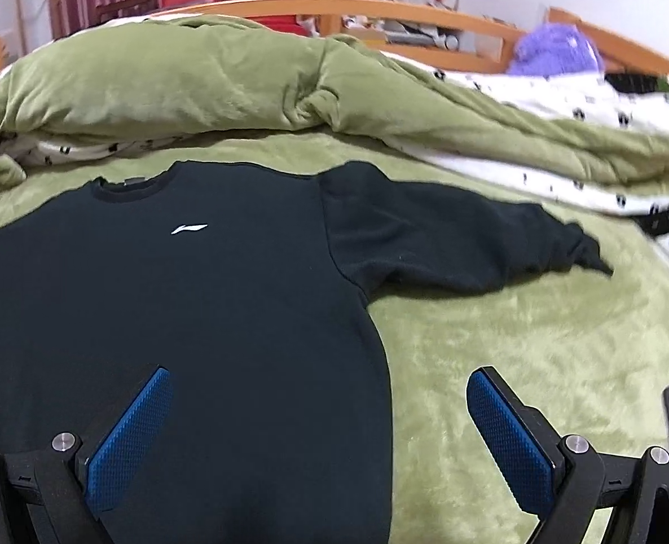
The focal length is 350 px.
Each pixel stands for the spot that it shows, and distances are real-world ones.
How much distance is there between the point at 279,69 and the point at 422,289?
47.6cm

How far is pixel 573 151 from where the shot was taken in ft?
1.69

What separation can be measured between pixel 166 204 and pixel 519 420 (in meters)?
0.48

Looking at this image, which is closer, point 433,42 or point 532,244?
point 532,244

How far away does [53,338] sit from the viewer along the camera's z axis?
0.907ft

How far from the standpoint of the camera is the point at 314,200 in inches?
17.55

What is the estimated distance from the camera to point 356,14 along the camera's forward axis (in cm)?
81.0

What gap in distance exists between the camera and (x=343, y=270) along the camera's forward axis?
0.36 m

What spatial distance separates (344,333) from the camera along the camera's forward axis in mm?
307

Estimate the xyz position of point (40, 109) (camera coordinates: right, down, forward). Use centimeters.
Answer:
(-55.1, -30.9, 42.6)

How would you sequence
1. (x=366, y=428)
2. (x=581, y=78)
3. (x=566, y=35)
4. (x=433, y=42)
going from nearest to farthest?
(x=366, y=428)
(x=581, y=78)
(x=566, y=35)
(x=433, y=42)

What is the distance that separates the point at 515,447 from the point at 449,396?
21.6 centimetres

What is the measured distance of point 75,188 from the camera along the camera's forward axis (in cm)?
47.2

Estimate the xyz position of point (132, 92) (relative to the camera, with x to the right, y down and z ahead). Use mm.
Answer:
(-348, -312, 473)

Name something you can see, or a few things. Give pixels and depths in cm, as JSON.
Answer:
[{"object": "bed", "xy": [538, 336], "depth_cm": 32.3}, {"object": "sweatshirt", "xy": [177, 314], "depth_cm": 31.6}]

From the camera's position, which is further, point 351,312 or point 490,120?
point 490,120

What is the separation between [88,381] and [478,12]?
2117mm

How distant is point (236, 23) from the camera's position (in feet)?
1.93
